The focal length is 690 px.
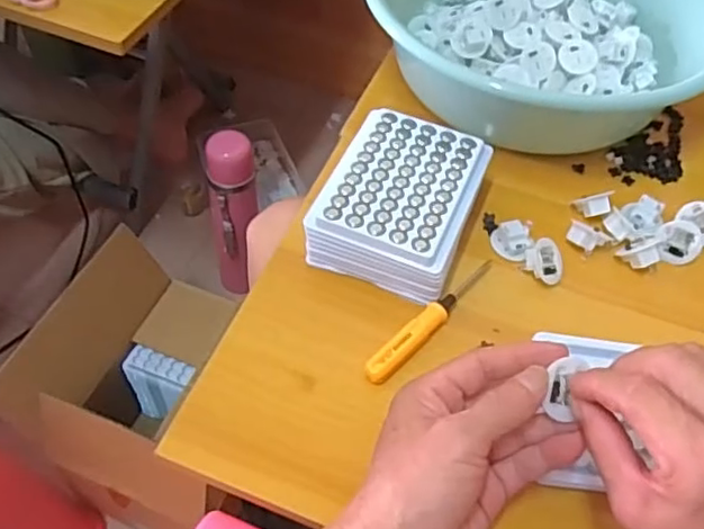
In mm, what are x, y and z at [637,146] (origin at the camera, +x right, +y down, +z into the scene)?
(235, -97, 567)

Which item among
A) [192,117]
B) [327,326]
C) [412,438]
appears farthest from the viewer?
[192,117]

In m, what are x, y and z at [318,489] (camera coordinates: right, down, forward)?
(-0.019, 0.130, 0.397)

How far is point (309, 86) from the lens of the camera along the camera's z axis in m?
1.18

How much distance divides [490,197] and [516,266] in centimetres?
7.2

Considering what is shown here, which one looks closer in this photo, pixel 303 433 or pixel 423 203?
pixel 303 433

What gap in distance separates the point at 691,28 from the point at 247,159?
50.3cm

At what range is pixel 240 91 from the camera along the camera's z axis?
3.890ft

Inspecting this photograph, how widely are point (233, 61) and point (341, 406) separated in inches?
34.63

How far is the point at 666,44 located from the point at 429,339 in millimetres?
363

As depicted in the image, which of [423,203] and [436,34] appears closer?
[423,203]

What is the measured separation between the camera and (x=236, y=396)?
0.42 m

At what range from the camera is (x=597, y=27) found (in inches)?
23.50

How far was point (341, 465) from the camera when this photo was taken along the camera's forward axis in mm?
406

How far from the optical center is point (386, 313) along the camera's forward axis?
46.3 cm

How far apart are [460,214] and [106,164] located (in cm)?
72.8

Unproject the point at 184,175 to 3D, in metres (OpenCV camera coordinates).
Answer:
(-0.271, -0.145, 1.114)

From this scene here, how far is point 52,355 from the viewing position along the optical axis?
0.73m

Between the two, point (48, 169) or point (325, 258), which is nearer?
point (325, 258)

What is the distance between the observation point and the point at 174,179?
1105 mm

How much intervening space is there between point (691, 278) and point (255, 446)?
33.3 centimetres

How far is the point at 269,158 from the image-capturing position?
46.29 inches

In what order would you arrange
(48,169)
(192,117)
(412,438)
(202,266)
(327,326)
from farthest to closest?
1. (192,117)
2. (202,266)
3. (48,169)
4. (327,326)
5. (412,438)
